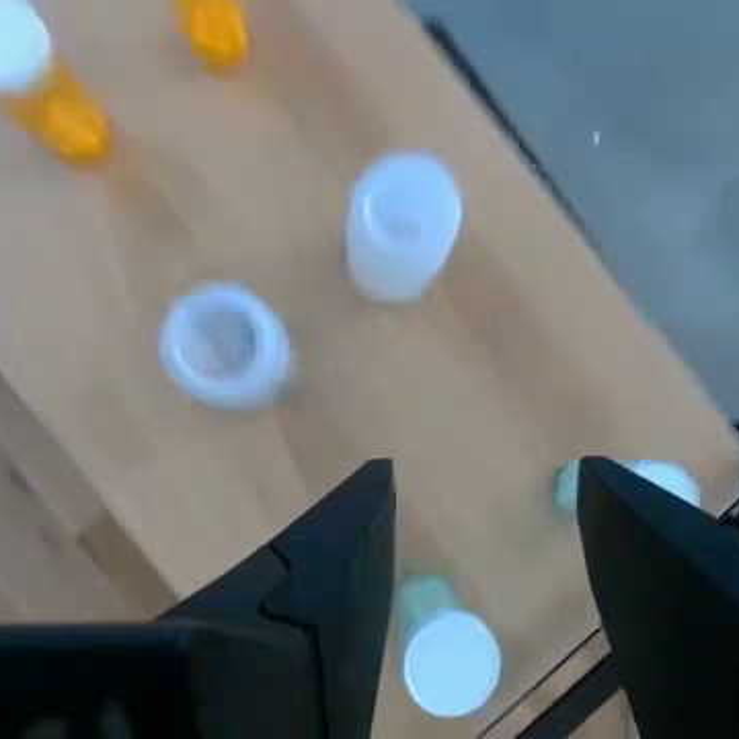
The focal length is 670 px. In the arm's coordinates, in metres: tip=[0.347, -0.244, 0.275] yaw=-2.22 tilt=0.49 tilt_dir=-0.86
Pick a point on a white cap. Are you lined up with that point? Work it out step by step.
White cap: at (450, 653)
Spot straight below the gripper: (422, 464)
Error right in the image: about 0.002 m
Error up in the image: about -0.051 m
Image right, in the arm's axes = (cos(yaw), sin(yaw)) = (cos(-2.22), sin(-2.22)) = (-0.605, -0.797)
Image up, in the arm's axes = (-sin(yaw), cos(yaw)) = (0.797, -0.605)
Move = error right * image right + error up * image up = 0.002 * (-0.605, -0.797) + (-0.051) * (0.797, -0.605) = (-0.042, 0.029) m
Goal = tip + move = (0.347, -0.244) + (-0.042, 0.029) = (0.305, -0.215) m
Distance to move = sqrt((-0.042)^2 + 0.029^2) = 0.051 m
Lined up (within 0.02 m)? 0.051 >= 0.02, so no
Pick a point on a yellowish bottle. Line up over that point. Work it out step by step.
Yellowish bottle: at (226, 31)
Spot straight below the gripper: (422, 464)
Error right in the image: about -0.072 m
Error up in the image: about 0.151 m
Image right, in the arm's axes = (cos(yaw), sin(yaw)) = (cos(-2.22), sin(-2.22)) = (-0.605, -0.797)
Image up, in the arm's axes = (-sin(yaw), cos(yaw)) = (0.797, -0.605)
Move = error right * image right + error up * image up = -0.072 * (-0.605, -0.797) + 0.151 * (0.797, -0.605) = (0.164, -0.034) m
Goal = tip + move = (0.347, -0.244) + (0.164, -0.034) = (0.511, -0.278) m
Distance to move = sqrt(0.164^2 + (-0.034)^2) = 0.167 m
Lined up to begin with (within 0.02 m)? 0.167 >= 0.02, so no
